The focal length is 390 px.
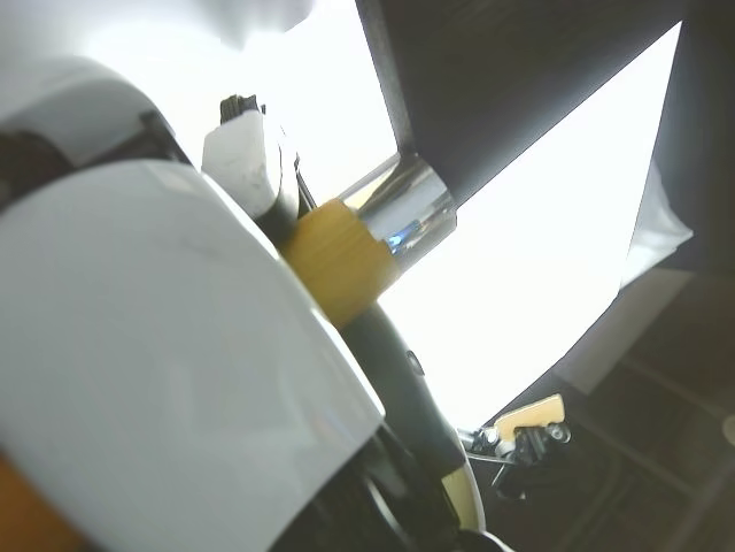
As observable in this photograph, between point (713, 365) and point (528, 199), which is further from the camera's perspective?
point (713, 365)

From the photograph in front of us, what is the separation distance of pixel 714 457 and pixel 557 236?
2113 millimetres

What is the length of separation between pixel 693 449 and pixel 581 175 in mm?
2153

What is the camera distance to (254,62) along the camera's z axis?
205 mm

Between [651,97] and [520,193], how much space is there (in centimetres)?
21.1

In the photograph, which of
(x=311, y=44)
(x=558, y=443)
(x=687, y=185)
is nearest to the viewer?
(x=311, y=44)

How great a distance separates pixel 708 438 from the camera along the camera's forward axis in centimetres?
186.8

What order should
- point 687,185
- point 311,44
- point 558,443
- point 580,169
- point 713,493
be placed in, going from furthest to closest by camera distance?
point 713,493
point 687,185
point 580,169
point 558,443
point 311,44

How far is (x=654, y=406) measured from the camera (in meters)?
2.03

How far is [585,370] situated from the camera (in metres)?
2.09

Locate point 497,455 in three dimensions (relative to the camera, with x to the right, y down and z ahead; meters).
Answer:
(0.111, 0.140, 0.363)

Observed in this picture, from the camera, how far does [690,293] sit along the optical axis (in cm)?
210.0

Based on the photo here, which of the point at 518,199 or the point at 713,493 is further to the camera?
the point at 713,493

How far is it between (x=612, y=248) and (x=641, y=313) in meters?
1.83

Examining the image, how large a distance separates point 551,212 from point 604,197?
0.384 feet

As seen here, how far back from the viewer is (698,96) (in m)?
0.46

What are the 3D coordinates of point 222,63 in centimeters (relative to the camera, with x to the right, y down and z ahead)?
(-8.5, -13.1, 19.7)

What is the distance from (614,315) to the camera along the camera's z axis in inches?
81.82

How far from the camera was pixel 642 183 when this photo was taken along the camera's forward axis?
53.8 centimetres

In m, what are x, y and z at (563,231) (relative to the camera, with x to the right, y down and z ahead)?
(0.234, -0.101, 0.487)

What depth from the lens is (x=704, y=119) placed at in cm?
48.4

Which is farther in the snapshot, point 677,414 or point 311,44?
point 677,414

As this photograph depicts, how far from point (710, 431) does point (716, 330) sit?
0.56m
